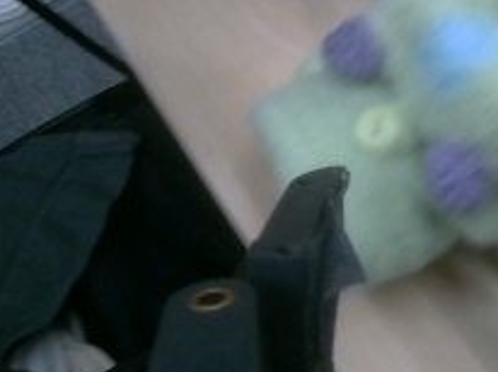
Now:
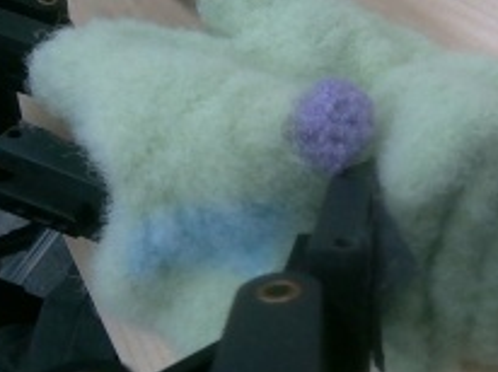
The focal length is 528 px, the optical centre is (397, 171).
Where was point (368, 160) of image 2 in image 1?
moved
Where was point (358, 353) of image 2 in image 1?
on the gripper
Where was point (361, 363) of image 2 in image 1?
on the gripper
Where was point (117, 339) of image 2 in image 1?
[220, 199]
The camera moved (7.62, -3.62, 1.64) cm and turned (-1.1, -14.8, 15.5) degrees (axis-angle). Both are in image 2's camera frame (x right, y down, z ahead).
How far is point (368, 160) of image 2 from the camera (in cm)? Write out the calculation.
Match in image 1: it moved, so can't triangulate
Depth by eye ≈ 9.4 cm
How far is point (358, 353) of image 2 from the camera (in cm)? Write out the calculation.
Match in image 1: it moves with the camera, so can't triangulate
Depth by eye ≈ 7.5 cm
